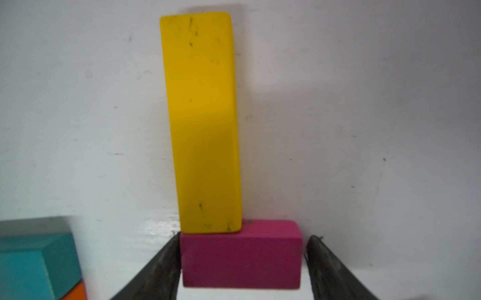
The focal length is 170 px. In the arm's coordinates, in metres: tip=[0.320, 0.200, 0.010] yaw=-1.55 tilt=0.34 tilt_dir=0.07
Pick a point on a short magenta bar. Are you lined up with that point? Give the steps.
Short magenta bar: pixel (241, 255)
Going straight down, the gripper lands at: (248, 247)
Offset right in the image: about -0.004 m
Offset up in the image: about 0.002 m
Image right, in the arm's axes = (cos(yaw), sin(yaw)) = (cos(-1.55), sin(-1.55)) = (0.021, -1.000)
Image up, in the arm's axes = (-sin(yaw), cos(yaw)) = (1.000, 0.021)
Move = offset right * image right + offset up * image up = -0.004 * (0.021, -1.000) + 0.002 * (1.000, 0.021) = (0.002, 0.004) m
Goal = tip + move = (0.320, 0.200) + (0.002, 0.004) = (0.322, 0.204) m
Distance to move = sqrt(0.002^2 + 0.004^2) = 0.004 m
Lined up (within 0.02 m)? 0.004 < 0.02, so yes
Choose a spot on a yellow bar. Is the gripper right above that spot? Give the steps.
Yellow bar: pixel (203, 122)
Going straight down, the gripper lands at: (248, 247)
Offset right in the image: about -0.022 m
Offset up in the image: about 0.064 m
Image right, in the arm's axes = (cos(yaw), sin(yaw)) = (cos(-1.55), sin(-1.55)) = (0.021, -1.000)
Image up, in the arm's axes = (-sin(yaw), cos(yaw)) = (1.000, 0.021)
Move = offset right * image right + offset up * image up = -0.022 * (0.021, -1.000) + 0.064 * (1.000, 0.021) = (0.064, 0.023) m
Goal = tip + move = (0.320, 0.200) + (0.064, 0.023) = (0.384, 0.223) m
Distance to move = sqrt(0.064^2 + 0.023^2) = 0.068 m
Lined up (within 0.02 m)? 0.068 >= 0.02, so no
